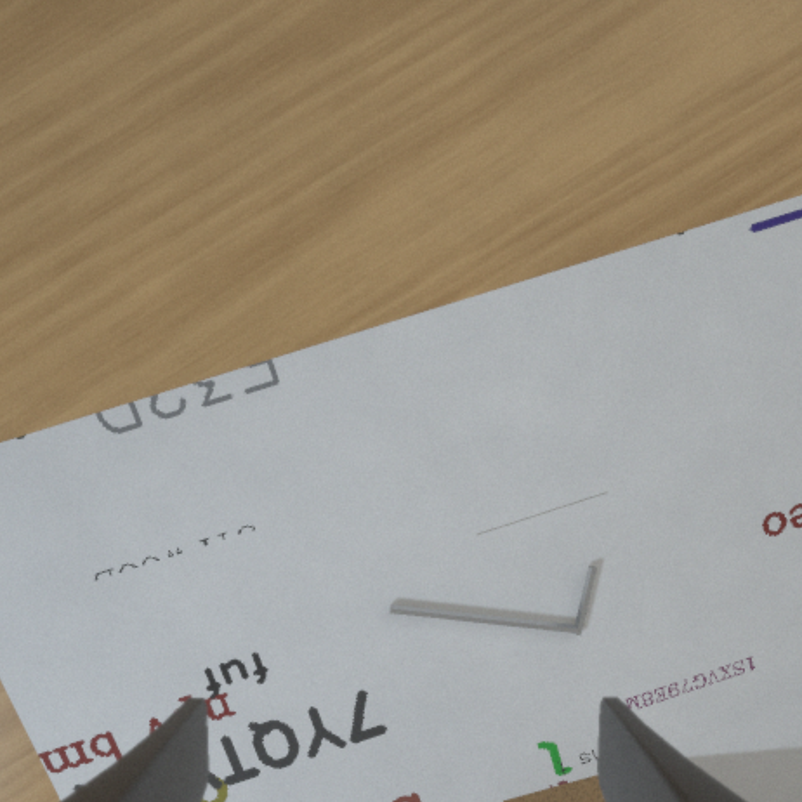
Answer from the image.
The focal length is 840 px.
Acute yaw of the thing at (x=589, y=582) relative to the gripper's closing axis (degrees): 10 deg
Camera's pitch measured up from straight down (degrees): 12 deg
